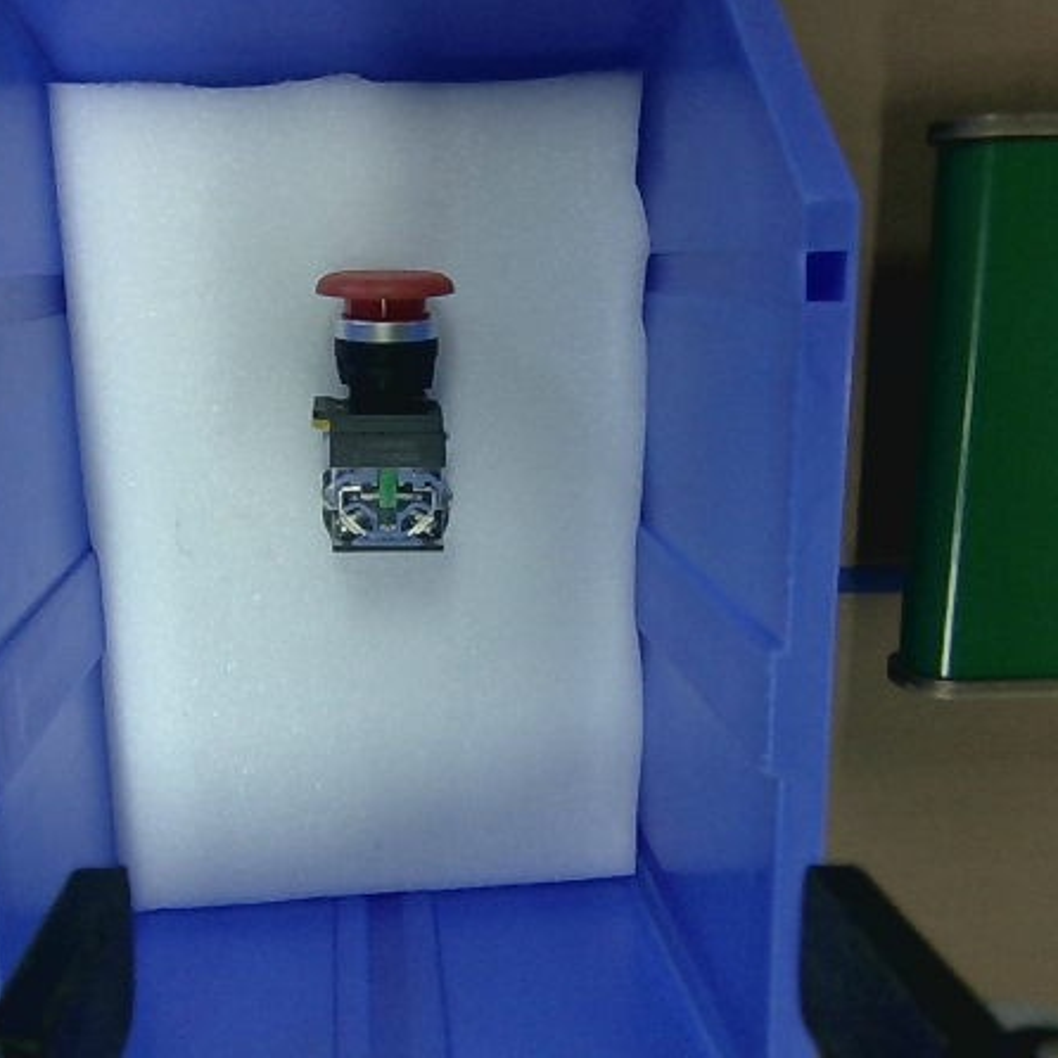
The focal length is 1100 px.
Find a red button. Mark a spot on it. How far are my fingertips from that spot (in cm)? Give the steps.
Where the fingertips would meet: at (475, 887), depth ≈ 16.0 cm
Red button: at (375, 297), depth ≈ 29.4 cm
Forward = object depth - fingertip depth = 29.4 - 16.0 = 13.4 cm
Right of the fingertips ≈ -1.6 cm
Down from the fingertips ≈ -11.0 cm
Total distance = √(forward² + right² + down²) = √(13.4² + (-1.6)² + (-11.0)²) = 17.4 cm
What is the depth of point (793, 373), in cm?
22.8
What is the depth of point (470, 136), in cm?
31.9
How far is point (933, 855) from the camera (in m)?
0.408
